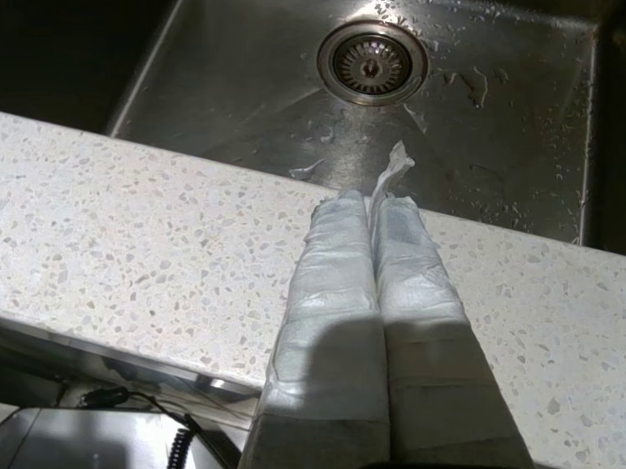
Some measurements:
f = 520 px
What's the depth of the drain at (373,55) in this frame?
Answer:
About 22.1 inches from the camera.
How wide should I open the fingers to get around the drain at (373,55)?
Answer:
That'd be about 4.5 inches.
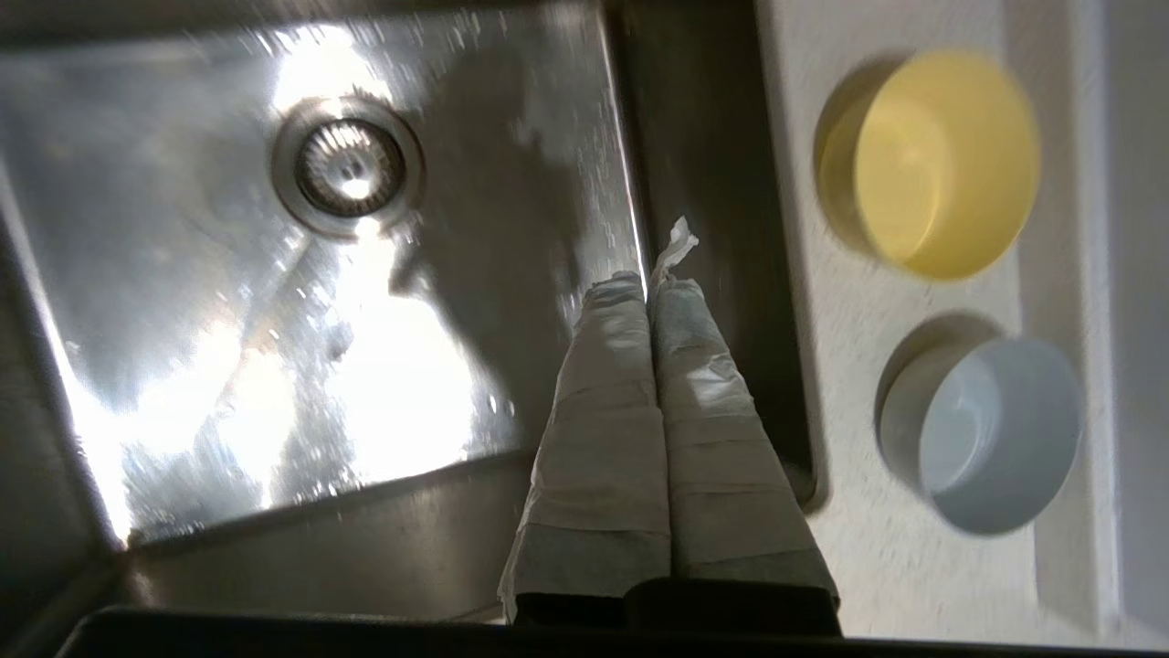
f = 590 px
What's the depth of the drain at (347,156) in this frame?
Answer:
About 18.7 inches from the camera.
